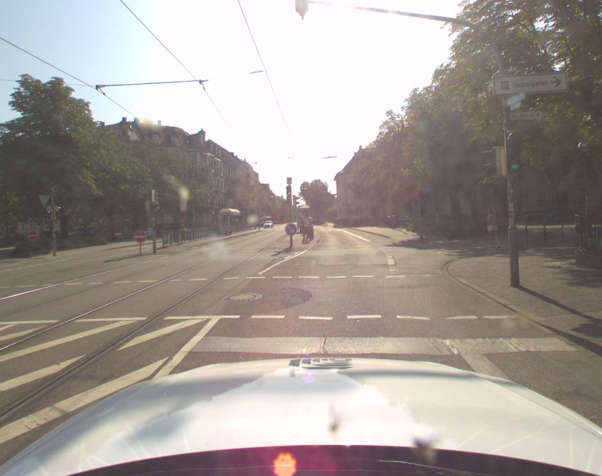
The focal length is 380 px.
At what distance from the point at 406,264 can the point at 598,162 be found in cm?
3450

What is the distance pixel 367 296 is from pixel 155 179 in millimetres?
42872

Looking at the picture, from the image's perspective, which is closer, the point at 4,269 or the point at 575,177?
the point at 4,269

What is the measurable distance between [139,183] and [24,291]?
3121 centimetres

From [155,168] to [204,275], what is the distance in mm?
42313

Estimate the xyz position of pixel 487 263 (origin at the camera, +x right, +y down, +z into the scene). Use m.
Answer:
(5.42, 0.72, 10.93)

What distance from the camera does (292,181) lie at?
69.2ft

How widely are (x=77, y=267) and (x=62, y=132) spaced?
20838mm

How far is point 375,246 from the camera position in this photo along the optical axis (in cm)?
1988

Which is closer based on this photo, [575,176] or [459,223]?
[459,223]

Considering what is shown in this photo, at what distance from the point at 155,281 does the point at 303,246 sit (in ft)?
36.7

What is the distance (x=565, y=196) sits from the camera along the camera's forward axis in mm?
45945

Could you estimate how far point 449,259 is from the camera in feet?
42.1

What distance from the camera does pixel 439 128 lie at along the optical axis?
25049mm

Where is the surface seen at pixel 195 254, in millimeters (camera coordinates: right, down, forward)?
(-5201, 766, 19476)

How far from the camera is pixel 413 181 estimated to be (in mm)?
27287

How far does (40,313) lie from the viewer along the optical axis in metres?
7.12

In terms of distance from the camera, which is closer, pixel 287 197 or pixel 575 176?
pixel 287 197

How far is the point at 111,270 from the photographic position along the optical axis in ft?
44.5

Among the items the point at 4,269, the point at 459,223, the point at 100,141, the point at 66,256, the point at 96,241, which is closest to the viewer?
the point at 4,269

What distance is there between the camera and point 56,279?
39.7 feet

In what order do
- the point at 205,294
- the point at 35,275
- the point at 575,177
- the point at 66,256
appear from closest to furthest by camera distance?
the point at 205,294 → the point at 35,275 → the point at 66,256 → the point at 575,177

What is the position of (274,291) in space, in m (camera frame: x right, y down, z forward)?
(-0.53, 1.07, 8.03)
